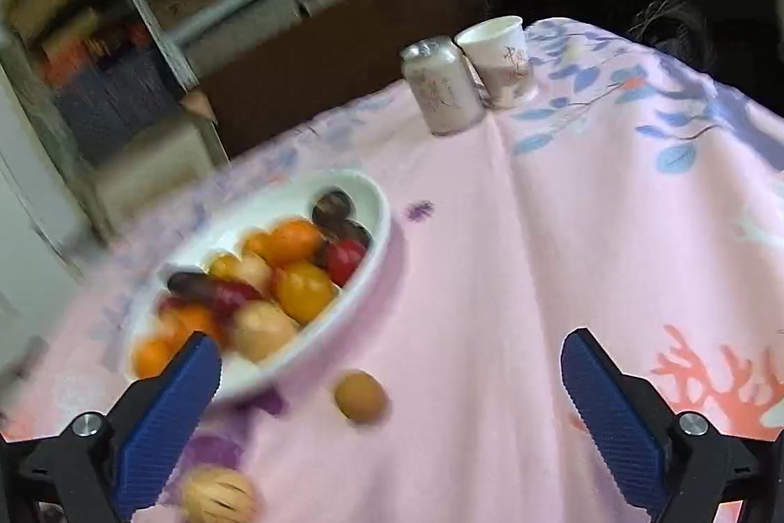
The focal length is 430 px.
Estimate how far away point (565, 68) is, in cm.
43.3
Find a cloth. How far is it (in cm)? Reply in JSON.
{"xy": [647, 208], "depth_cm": 22.1}
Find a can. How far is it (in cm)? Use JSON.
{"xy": [434, 67], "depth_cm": 40.2}
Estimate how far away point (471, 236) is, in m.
0.29
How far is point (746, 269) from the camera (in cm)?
16.0
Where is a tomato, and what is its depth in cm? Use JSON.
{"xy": [345, 255], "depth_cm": 27.4}
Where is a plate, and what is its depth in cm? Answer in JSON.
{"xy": [194, 253], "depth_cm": 40.4}
